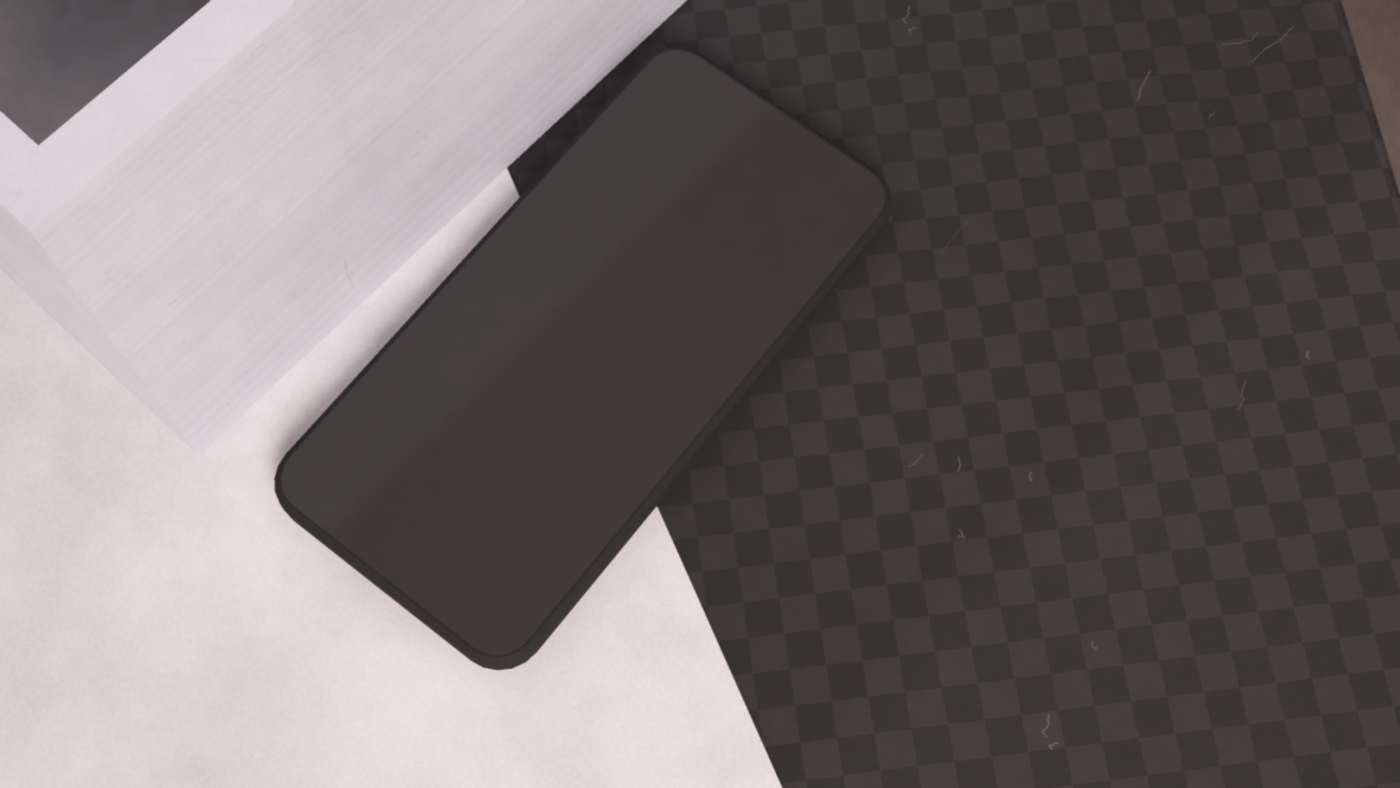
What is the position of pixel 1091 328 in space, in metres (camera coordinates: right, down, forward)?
(0.098, -0.016, 0.451)

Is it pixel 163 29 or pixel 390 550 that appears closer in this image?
pixel 390 550

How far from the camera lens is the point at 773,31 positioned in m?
0.482

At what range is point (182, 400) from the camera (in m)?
0.411

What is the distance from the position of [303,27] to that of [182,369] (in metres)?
0.092

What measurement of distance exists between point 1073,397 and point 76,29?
0.904 ft

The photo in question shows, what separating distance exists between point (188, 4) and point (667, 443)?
7.05 inches

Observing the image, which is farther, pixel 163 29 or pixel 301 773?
pixel 163 29

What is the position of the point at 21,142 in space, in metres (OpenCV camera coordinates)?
(-0.124, -0.046, 0.331)

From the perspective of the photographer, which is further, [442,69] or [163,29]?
[163,29]

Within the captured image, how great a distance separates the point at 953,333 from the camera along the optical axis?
0.450m

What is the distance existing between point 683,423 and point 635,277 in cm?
4.0

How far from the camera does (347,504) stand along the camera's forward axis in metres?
0.423

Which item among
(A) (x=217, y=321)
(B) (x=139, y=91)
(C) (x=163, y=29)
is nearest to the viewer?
(B) (x=139, y=91)

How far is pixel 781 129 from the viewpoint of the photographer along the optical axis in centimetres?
46.1

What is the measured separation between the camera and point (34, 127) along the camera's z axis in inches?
18.32

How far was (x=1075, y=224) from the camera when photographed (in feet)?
1.514

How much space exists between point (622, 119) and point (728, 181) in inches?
1.27

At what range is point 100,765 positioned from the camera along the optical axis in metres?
0.409

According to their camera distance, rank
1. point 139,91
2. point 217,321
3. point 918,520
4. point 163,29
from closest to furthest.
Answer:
1. point 139,91
2. point 217,321
3. point 918,520
4. point 163,29

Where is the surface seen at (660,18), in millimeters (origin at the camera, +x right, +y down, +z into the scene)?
(-10, -99, 479)

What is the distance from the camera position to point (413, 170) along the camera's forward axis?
1.396ft

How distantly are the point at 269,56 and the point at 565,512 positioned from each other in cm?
13.0
